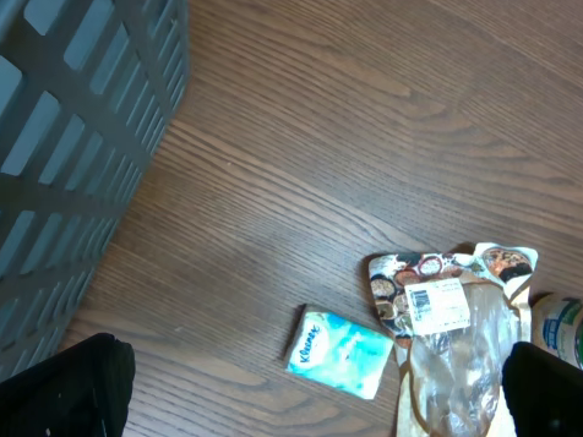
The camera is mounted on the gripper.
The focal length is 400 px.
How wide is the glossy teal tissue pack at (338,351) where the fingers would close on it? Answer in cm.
5.2 centimetres.
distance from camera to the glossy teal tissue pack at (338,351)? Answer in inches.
12.2 inches.
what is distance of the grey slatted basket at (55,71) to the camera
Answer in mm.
125 millimetres.
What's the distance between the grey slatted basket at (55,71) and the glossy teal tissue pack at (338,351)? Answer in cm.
25.9 centimetres.
